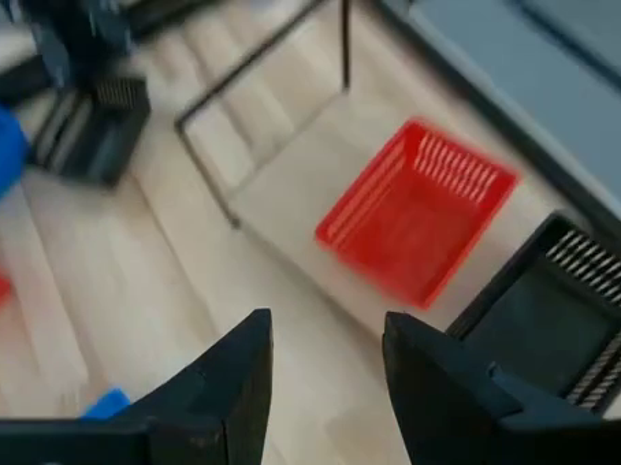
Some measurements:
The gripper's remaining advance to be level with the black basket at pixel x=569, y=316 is 26.5 cm.
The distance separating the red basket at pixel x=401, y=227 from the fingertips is 35.9 cm.
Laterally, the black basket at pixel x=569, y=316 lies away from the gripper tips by 24.5 cm to the right.
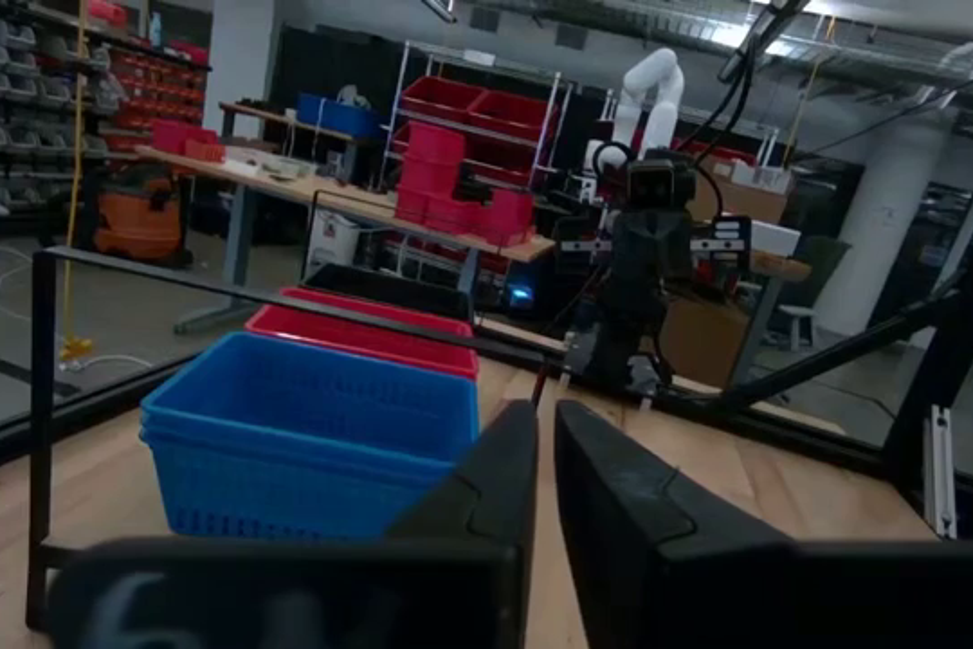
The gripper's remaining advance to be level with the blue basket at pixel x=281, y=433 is 12.1 cm.
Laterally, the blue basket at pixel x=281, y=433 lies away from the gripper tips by 10.3 cm to the left.
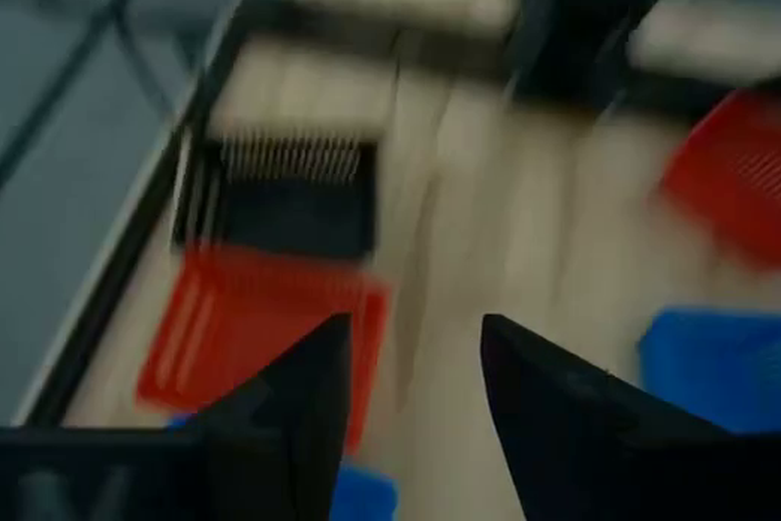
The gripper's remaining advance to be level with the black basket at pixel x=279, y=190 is 34.2 cm.
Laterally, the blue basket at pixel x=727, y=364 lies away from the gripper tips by 28.9 cm to the right.
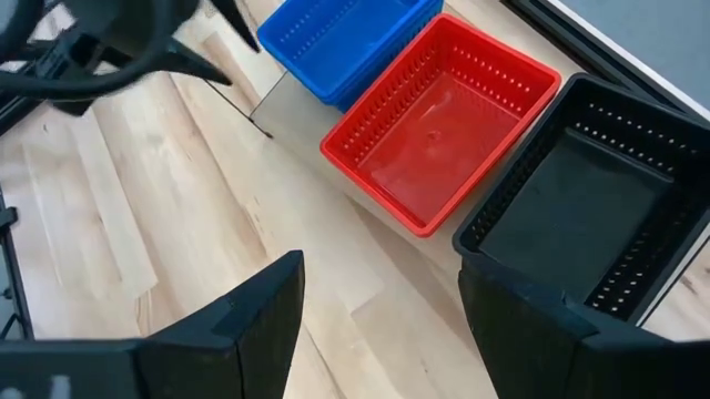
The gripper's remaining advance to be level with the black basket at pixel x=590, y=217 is 16.3 cm.
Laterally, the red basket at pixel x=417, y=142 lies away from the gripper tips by 5.0 cm to the right.
